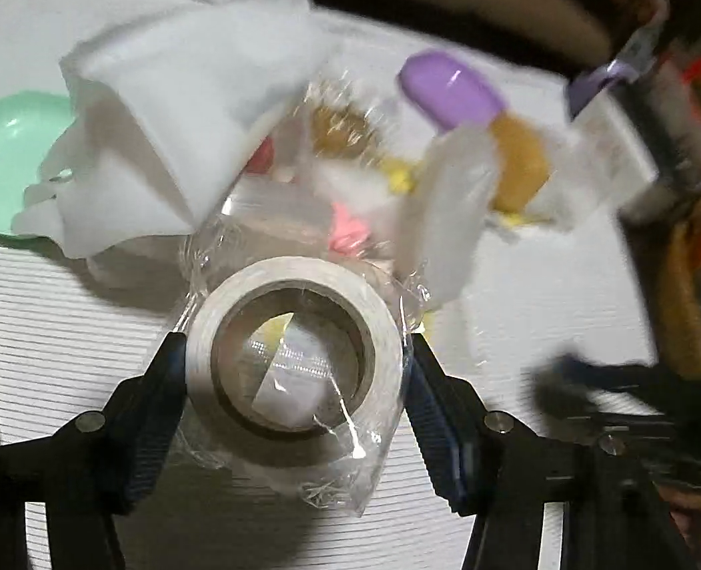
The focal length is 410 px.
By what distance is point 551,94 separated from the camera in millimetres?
516

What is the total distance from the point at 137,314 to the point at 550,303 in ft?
1.150

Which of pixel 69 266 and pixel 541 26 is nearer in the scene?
pixel 69 266

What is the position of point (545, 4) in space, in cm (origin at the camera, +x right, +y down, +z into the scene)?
(67.3, -86.3, 99.5)

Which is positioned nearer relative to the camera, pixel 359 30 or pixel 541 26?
pixel 359 30

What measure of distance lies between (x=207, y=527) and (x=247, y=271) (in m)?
0.168

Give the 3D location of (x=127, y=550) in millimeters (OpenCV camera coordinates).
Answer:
(-114, 153, 169)

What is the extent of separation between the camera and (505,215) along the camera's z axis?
1.288ft

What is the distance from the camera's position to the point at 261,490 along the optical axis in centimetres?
21.3

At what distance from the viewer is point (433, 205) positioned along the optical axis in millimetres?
230

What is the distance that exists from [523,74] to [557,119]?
8.2 centimetres

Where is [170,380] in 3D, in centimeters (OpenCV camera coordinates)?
(-4.3, 2.4, 9.2)

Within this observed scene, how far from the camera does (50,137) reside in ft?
0.792

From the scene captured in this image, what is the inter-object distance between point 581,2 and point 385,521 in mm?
1765

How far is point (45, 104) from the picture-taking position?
241mm

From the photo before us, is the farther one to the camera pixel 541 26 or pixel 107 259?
pixel 541 26

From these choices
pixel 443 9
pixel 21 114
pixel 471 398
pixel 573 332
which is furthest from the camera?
pixel 443 9

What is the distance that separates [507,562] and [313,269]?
90 millimetres

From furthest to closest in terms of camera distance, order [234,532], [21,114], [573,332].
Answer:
[573,332], [21,114], [234,532]

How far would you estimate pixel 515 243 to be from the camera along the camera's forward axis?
14.98 inches

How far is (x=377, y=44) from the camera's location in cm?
44.6

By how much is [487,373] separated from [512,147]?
0.200 metres

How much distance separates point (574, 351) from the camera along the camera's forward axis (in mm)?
351
